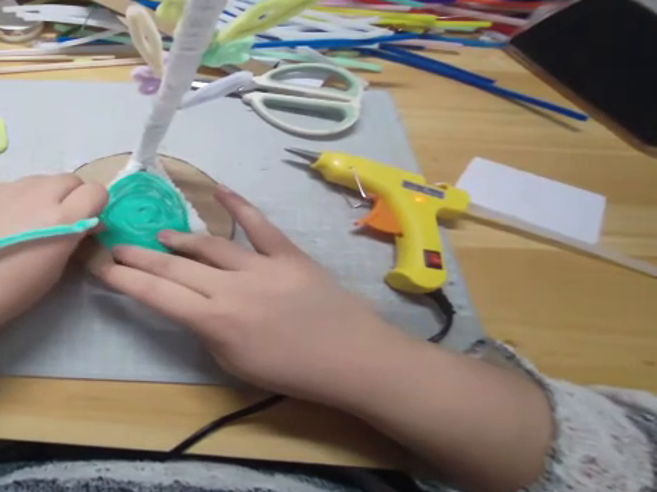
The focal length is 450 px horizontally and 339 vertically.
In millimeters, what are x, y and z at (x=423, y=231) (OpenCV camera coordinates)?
(55, -15, 363)

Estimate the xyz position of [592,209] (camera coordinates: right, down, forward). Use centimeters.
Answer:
(16.7, -4.1, 45.2)

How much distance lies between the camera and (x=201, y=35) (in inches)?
6.70

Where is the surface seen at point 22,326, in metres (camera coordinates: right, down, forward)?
(-0.171, 0.074, 0.243)

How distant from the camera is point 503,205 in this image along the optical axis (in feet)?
1.387

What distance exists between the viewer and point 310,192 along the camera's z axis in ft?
1.202

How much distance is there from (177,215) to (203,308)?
93 millimetres

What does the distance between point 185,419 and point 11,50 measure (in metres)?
0.388

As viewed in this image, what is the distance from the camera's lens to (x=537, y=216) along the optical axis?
430 mm

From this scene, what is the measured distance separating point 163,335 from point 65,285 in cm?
7.2

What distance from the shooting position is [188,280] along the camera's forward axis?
0.233 m

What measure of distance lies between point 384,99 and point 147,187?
0.796 feet

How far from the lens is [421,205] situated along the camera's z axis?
369 mm

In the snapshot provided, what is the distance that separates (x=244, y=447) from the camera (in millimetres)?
281

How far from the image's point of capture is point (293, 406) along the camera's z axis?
292 millimetres

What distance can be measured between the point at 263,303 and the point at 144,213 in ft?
0.350

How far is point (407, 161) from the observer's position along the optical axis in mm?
404
